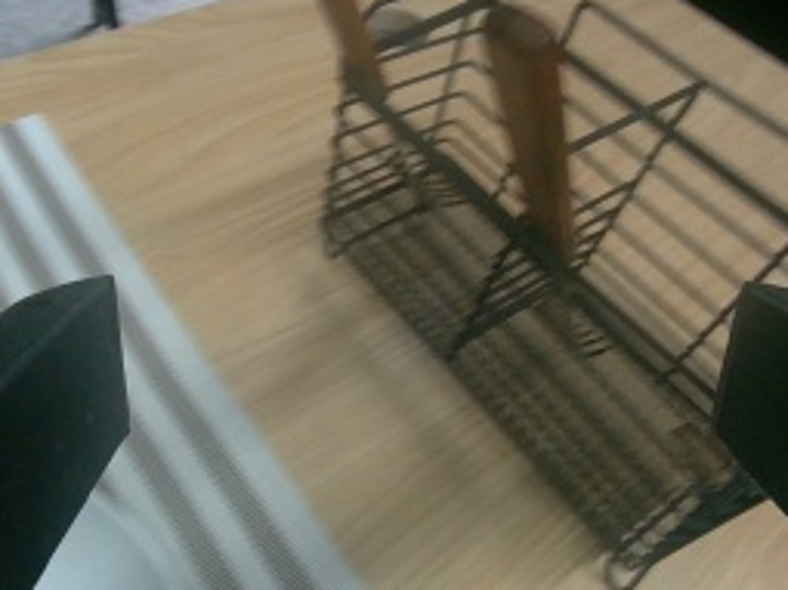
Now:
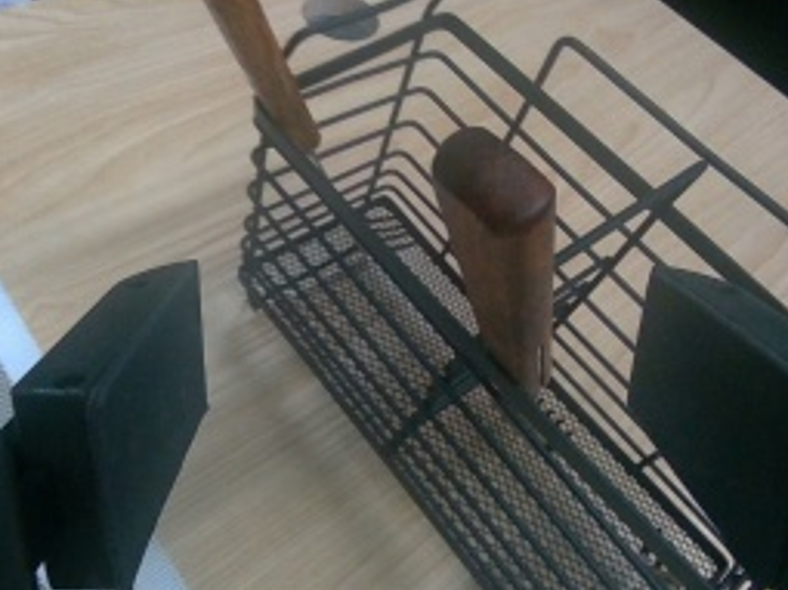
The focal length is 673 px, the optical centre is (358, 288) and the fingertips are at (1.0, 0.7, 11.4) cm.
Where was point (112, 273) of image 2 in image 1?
[214, 232]
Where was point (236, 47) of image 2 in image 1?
[330, 7]
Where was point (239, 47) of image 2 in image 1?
[333, 7]
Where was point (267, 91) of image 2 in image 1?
[350, 48]
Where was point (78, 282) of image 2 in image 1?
[186, 238]
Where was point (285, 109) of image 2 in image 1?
[364, 64]
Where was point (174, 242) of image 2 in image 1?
[264, 207]
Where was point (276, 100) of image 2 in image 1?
[358, 56]
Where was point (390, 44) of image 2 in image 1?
[444, 20]
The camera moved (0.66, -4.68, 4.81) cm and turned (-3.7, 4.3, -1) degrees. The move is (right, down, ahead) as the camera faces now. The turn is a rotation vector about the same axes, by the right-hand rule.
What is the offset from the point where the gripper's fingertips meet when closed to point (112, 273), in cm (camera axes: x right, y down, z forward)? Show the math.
Same point in image 1: (214, 232)
Lens distortion: small
Without the rotation = (214, 232) rotated by (3.7, -4.3, 1) degrees = (160, 183)
Shift in y = 183 - 273 = -90 px
Pixels from centre = 183 - 288 = -105 px
Depth = (focal length * move down - pixels from centre * move ahead) / shift = (673 * (-4.68) - (-105) * 4.81) / (-90) = (-3149.64 - (-505.05)) / (-90) = -2644.59 / (-90) = 29.4 cm
Right of the camera = (x - centre x) * depth / focal length = (112 - 358) * 29.4 / 673 = -10.7 cm
Down from the camera = (y - centre y) * depth / focal length = (273 - 288) * 29.4 / 673 = -0.7 cm
From the fingertips = (right, down, depth) - fingertips = (-10.7, -0.7, 29.4) - (1.0, 0.7, 11.4) = (-11.7, -1.4, 18.0) cm
Would the fingertips close on that exact spot? no
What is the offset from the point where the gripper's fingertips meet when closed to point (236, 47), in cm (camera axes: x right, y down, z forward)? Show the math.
Same point in image 1: (330, 7)
Lens distortion: small
Without the rotation = (330, 7) rotated by (3.7, -4.3, 1) degrees = (283, -48)
Shift in y = -48 - 47 = -95 px
Pixels from centre = -48 - 288 = -336 px
Depth = (focal length * move down - pixels from centre * move ahead) / shift = (673 * (-4.68) - (-336) * 4.81) / (-95) = (-3149.64 - (-1616.16)) / (-95) = -1533.48 / (-95) = 16.1 cm
Right of the camera = (x - centre x) * depth / focal length = (236 - 358) * 16.1 / 673 = -2.9 cm
Down from the camera = (y - centre y) * depth / focal length = (47 - 288) * 16.1 / 673 = -5.8 cm
From the fingertips = (right, down, depth) - fingertips = (-2.9, -5.8, 16.1) - (1.0, 0.7, 11.4) = (-3.9, -6.5, 4.7) cm
Would the fingertips close on that exact spot? no
